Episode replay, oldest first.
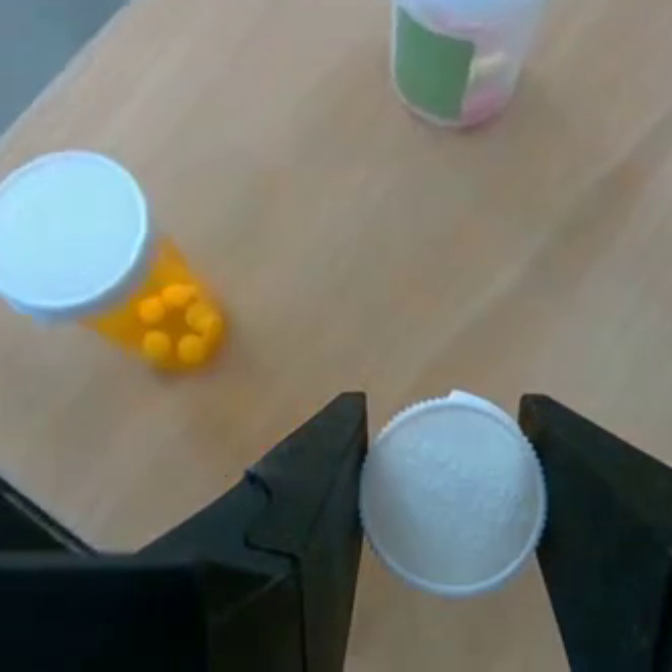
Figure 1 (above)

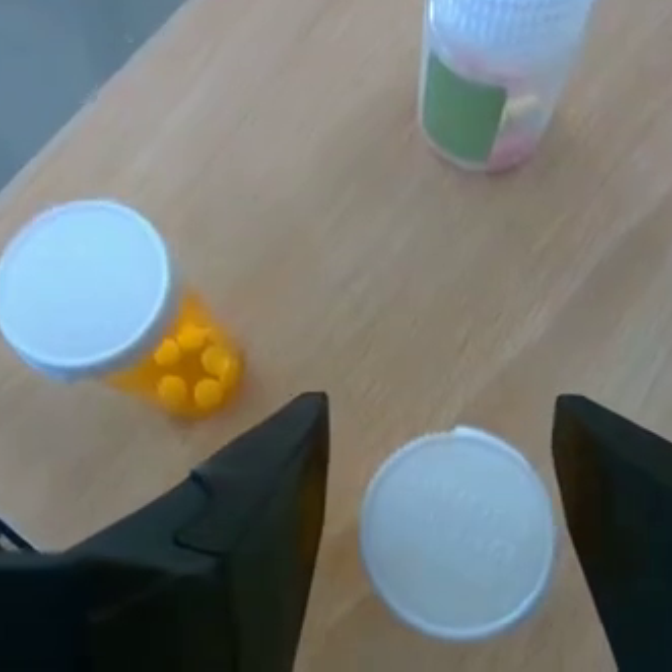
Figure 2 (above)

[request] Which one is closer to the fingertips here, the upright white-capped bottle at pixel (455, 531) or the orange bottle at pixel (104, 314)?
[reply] the upright white-capped bottle
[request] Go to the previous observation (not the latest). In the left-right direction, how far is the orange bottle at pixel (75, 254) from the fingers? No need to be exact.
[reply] left by 57 millimetres
